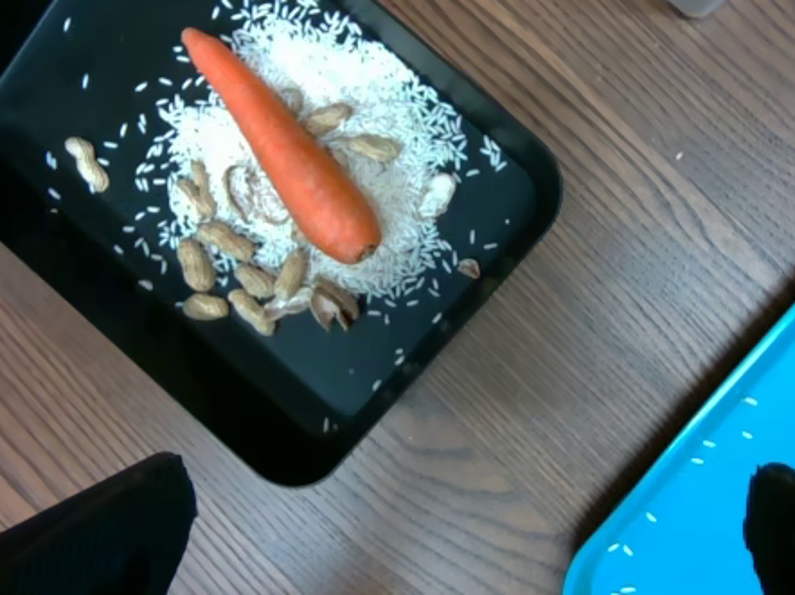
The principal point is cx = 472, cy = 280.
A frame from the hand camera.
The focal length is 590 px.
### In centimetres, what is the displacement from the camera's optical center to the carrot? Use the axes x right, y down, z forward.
(-5.7, -2.7, 23.7)

